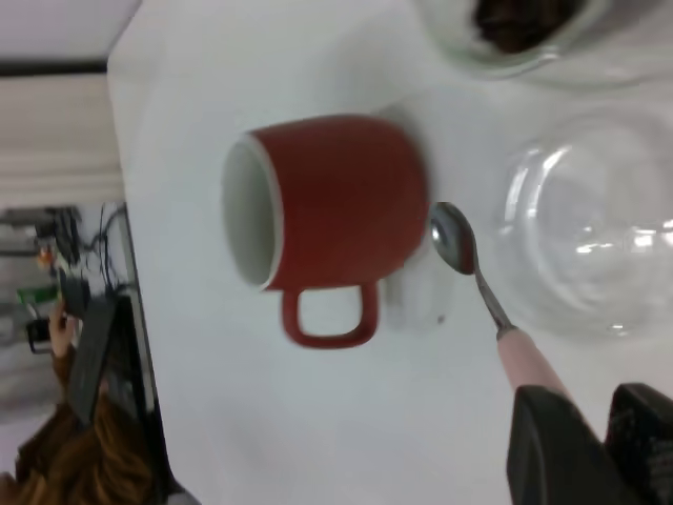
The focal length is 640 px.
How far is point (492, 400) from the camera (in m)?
0.32
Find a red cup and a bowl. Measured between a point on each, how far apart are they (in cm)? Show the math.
Red cup: at (327, 215), depth ~ 29.9 cm
Bowl: at (594, 226), depth ~ 25.4 cm
Difference across the image ~ 10.6 cm
Depth difference = 29.9 - 25.4 = 4.5 cm
Straight-line distance = sqrt(difference across the image**2 + depth difference**2) = sqrt(10.6**2 + 4.5**2) = 11.5 cm
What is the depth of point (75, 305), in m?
2.00
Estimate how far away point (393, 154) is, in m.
0.32
